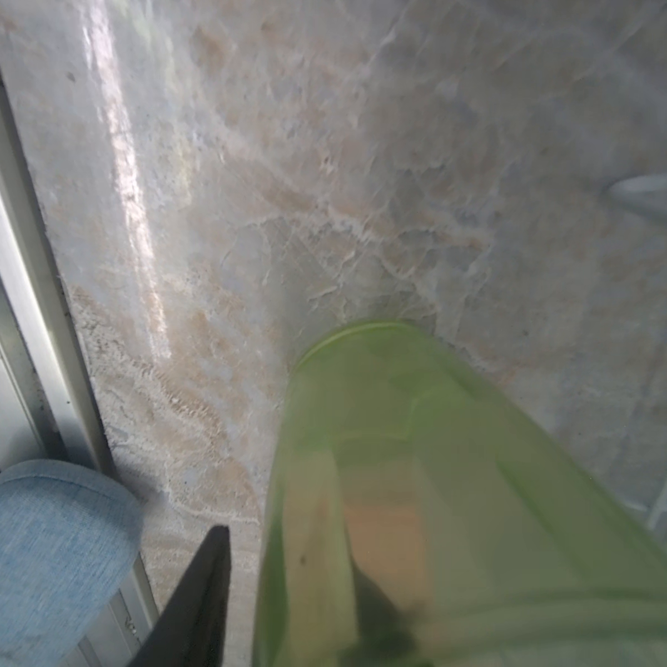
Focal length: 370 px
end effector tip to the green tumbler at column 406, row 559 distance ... 0.044 meters
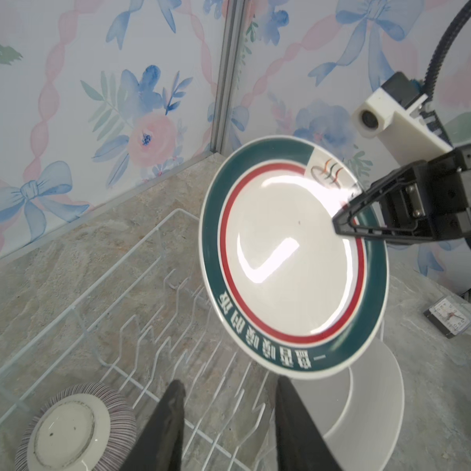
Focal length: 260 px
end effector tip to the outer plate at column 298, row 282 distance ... 0.142 meters
